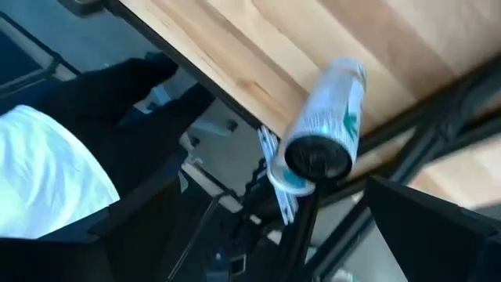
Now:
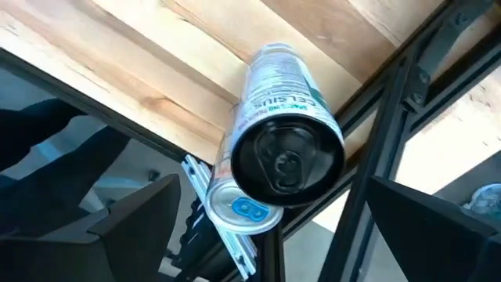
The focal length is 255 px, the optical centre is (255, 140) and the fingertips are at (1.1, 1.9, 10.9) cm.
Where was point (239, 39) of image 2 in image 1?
[316, 49]
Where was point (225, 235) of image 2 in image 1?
[279, 191]
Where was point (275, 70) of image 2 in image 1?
[329, 95]
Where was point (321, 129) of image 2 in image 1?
[340, 148]
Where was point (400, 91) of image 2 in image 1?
[438, 118]
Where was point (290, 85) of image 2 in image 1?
[332, 114]
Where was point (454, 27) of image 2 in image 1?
out of view
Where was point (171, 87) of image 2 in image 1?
[260, 76]
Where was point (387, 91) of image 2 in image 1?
[429, 115]
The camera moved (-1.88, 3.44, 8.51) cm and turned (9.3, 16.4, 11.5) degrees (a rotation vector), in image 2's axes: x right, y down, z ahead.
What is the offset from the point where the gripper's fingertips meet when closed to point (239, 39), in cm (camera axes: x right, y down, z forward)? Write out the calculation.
Same point in image 1: (316, 49)
Lens distortion: small
With the camera's turn undone = (316, 49) rotated by (-9.3, -16.4, -11.5) degrees = (227, 92)
Disparity in y = 92 - 39 = 53 px
Pixels from centre = 92 - 140 = -48 px
Depth = (focal length · move down - pixels from centre · move ahead) / disparity = (255 · 3.44 - (-48) · 8.51) / 53 = (877.2 - (-408.48)) / 53 = 1285.68 / 53 = 24.3 cm
Right of the camera = (x - centre x) · depth / focal length = (239 - 255) · 24.3 / 255 = -1.5 cm
Down from the camera = (y - centre y) · depth / focal length = (39 - 140) · 24.3 / 255 = -9.6 cm
Offset = (right, down, depth) - fingertips = (-1.5, -9.6, 24.3) - (1.1, 1.9, 10.9) = (-2.6, -11.5, 13.4) cm
Between the fingers? no
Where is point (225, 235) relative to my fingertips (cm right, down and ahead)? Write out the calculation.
Same point in image 1: (279, 191)
Lens distortion: small
With the camera's turn undone = (279, 191) rotated by (-9.3, -16.4, -11.5) degrees = (220, 238)
Disparity in x = 220 - 225 = -5 px, too small to triangulate
Depth ≈ 27.4 cm
Right of the camera = (x - centre x) · depth / focal length = (225 - 255) · 27.4 / 255 = -3.2 cm
Down from the camera = (y - centre y) · depth / focal length = (235 - 140) · 27.4 / 255 = 10.2 cm
Offset = (right, down, depth) - fingertips = (-3.2, 10.2, 27.4) - (1.1, 1.9, 10.9) = (-4.3, 8.3, 16.5) cm
Between the fingers? no
